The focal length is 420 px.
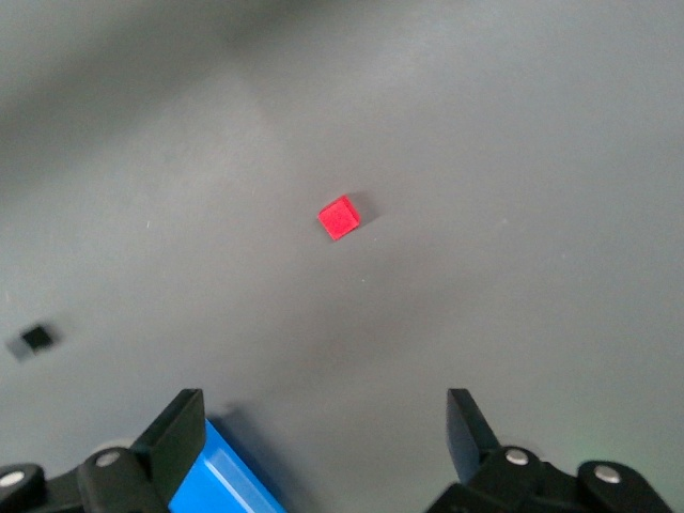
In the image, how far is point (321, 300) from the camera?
1.838 ft

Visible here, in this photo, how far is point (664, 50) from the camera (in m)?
0.428

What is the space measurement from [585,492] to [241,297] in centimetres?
51.6

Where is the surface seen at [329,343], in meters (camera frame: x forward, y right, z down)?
(0.580, -0.021, 0.120)

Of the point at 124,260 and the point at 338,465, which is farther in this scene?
the point at 338,465

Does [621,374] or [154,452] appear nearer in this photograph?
[154,452]

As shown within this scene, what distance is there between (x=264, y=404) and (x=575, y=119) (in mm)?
561

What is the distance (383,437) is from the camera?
625 millimetres

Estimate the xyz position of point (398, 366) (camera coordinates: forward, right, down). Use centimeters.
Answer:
(58.1, 7.5, 15.2)

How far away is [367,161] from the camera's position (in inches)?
19.50

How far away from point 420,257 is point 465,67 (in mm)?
224

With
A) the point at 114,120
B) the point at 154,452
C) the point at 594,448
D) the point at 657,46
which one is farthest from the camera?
the point at 594,448

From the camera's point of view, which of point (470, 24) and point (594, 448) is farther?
point (594, 448)

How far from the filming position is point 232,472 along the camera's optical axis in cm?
61.2

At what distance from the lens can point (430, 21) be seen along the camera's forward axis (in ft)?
1.448

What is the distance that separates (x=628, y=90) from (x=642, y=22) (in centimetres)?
6.4

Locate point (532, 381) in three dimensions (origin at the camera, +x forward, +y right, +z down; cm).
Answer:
(56.8, 26.0, 17.0)

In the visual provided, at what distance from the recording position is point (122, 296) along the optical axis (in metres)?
0.589

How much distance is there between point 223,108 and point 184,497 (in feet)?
2.047

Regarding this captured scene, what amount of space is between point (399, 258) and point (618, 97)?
0.983 feet

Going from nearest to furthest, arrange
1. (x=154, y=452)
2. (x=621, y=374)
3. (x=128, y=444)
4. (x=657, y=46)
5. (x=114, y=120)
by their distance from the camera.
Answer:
(x=154, y=452) < (x=657, y=46) < (x=114, y=120) < (x=621, y=374) < (x=128, y=444)

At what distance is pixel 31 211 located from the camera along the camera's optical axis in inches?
22.02

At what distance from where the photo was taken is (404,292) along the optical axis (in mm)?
544
